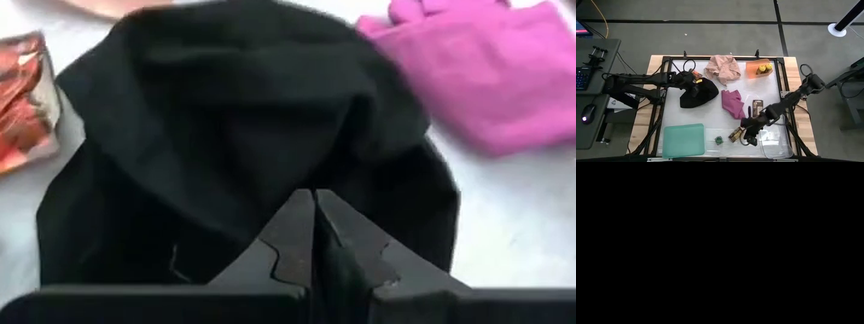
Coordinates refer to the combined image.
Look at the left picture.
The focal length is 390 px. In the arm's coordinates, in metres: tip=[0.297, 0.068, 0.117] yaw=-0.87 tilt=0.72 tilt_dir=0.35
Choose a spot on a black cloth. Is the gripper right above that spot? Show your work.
Black cloth: pixel (242, 138)
Where the gripper would land: (236, 240)
Offset right in the picture: about -0.013 m
Offset up in the picture: about 0.034 m
Picture right, in the arm's axes = (cos(yaw), sin(yaw)) = (cos(-0.87), sin(-0.87)) = (0.645, -0.764)
Picture up, in the arm's axes = (-sin(yaw), cos(yaw)) = (0.764, 0.645)
Move = offset right * picture right + offset up * picture up = -0.013 * (0.645, -0.764) + 0.034 * (0.764, 0.645) = (0.018, 0.032) m
New position = tip + move = (0.297, 0.068) + (0.018, 0.032) = (0.315, 0.100) m
Length of the move = sqrt(0.018^2 + 0.032^2) = 0.037 m
Lined up (within 0.02 m)? 0.037 >= 0.02, so no
